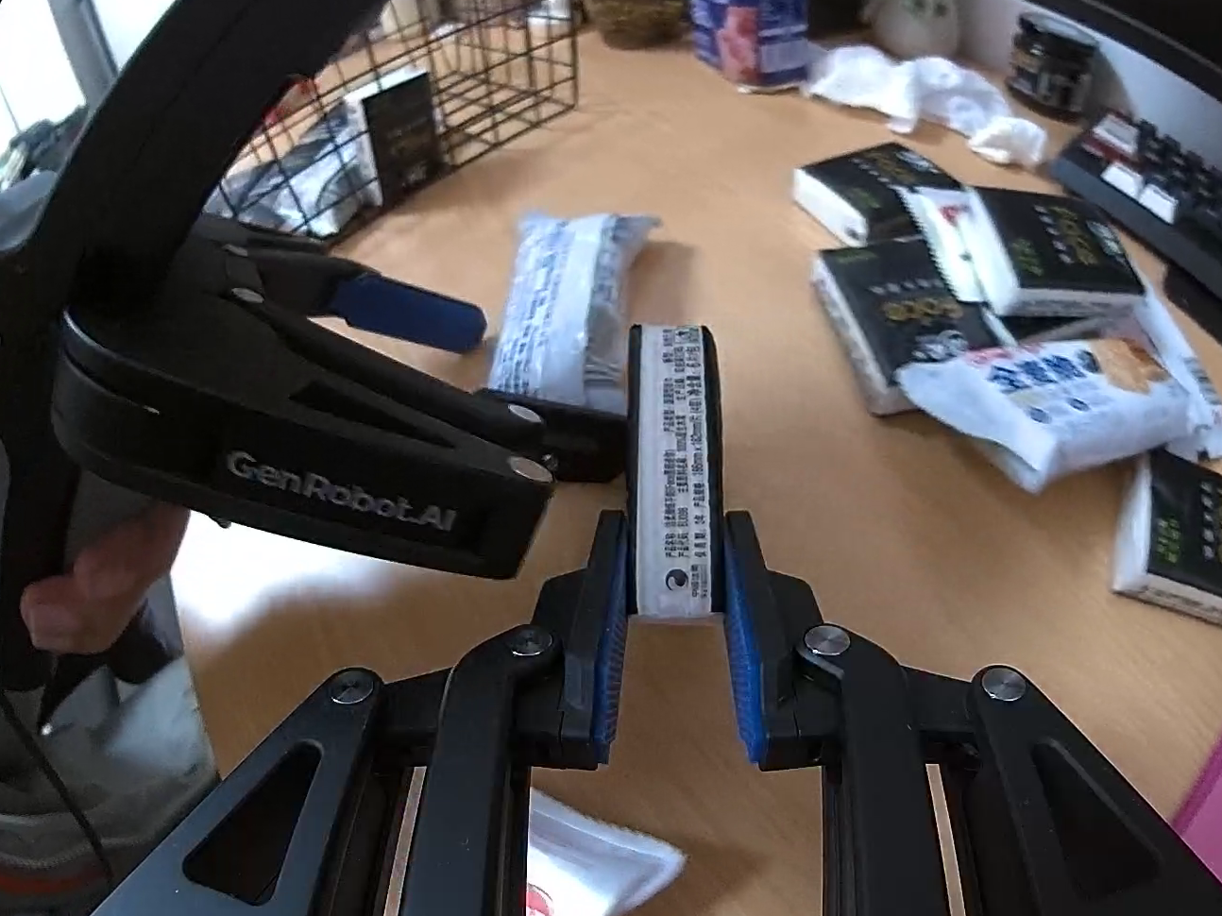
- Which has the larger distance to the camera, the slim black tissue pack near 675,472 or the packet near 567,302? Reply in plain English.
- Comparing the packet near 567,302 and the slim black tissue pack near 675,472, the more distant object is the packet.
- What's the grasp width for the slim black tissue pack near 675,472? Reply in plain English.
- The width of the slim black tissue pack near 675,472 is 1.8 cm.
